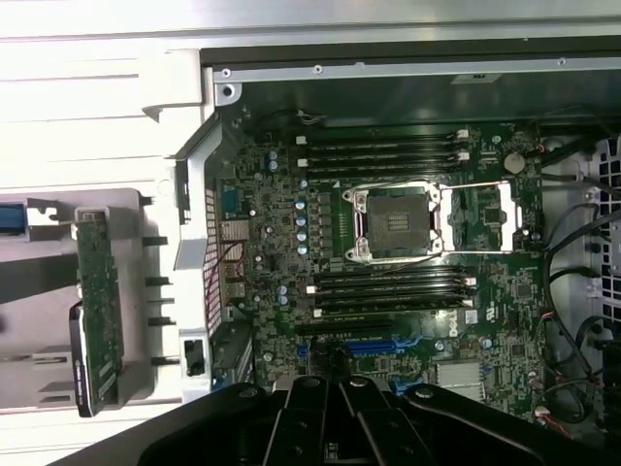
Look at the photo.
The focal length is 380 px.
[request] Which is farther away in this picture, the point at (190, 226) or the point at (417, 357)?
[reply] The point at (417, 357)
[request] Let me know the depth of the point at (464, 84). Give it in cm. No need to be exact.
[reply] 25 centimetres
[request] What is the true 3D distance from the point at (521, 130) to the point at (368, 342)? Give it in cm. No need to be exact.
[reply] 25 centimetres
